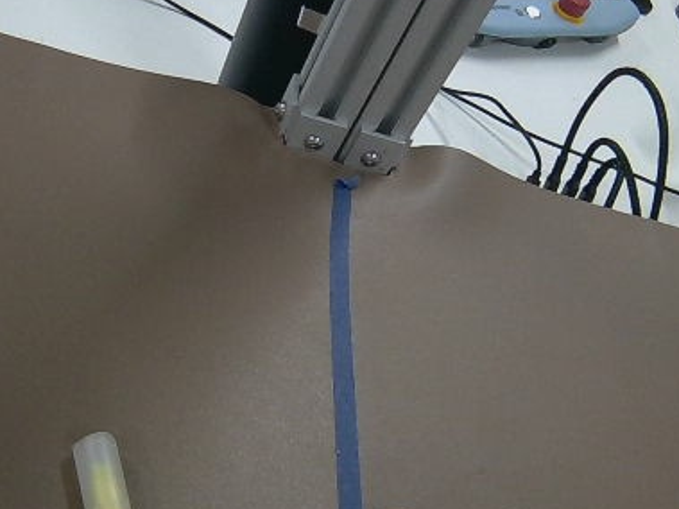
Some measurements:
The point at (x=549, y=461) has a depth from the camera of 37.4 centimeters.
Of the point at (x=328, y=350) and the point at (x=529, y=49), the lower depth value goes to the point at (x=328, y=350).
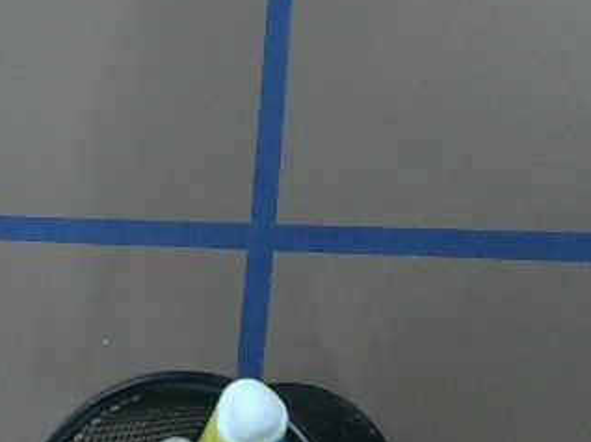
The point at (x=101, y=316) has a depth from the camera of 32.8 centimeters.
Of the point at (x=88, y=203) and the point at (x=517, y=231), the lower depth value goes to the point at (x=517, y=231).
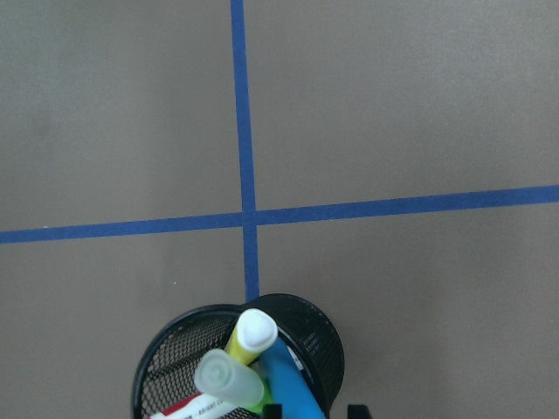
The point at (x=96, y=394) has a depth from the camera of 29.4 centimeters.
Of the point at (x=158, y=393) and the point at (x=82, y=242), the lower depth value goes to the point at (x=158, y=393).
